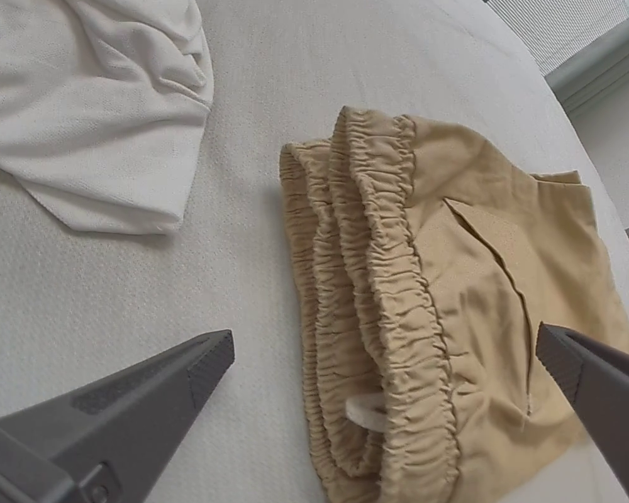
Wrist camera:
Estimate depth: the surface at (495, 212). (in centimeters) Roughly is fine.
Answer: Roughly 22 cm from the viewpoint.
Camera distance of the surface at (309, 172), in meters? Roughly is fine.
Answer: Its depth is about 0.13 m.
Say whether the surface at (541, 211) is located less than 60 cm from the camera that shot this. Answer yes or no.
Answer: yes
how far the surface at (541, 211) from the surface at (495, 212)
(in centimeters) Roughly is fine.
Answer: Around 8 cm, point to point.
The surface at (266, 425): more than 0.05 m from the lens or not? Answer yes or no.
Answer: yes
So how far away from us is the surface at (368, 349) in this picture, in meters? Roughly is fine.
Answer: About 0.11 m.
